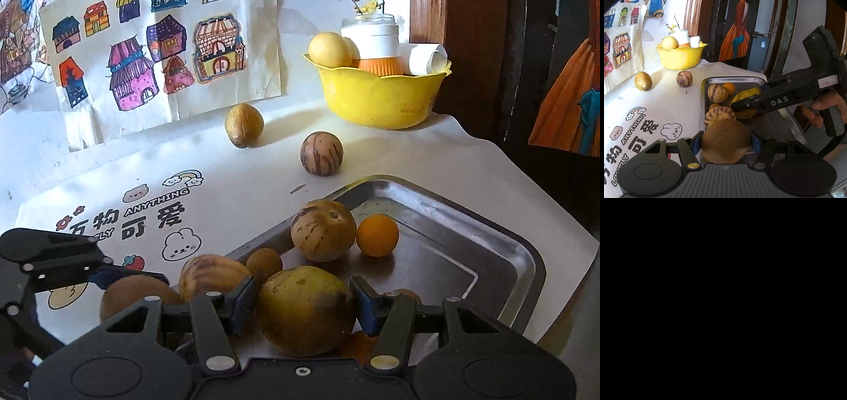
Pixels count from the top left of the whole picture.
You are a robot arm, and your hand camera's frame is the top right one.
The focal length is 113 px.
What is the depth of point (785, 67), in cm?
133.1
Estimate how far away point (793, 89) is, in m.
0.108
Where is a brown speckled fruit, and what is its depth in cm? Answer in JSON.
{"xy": [725, 140], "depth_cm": 11.0}
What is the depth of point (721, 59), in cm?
85.5
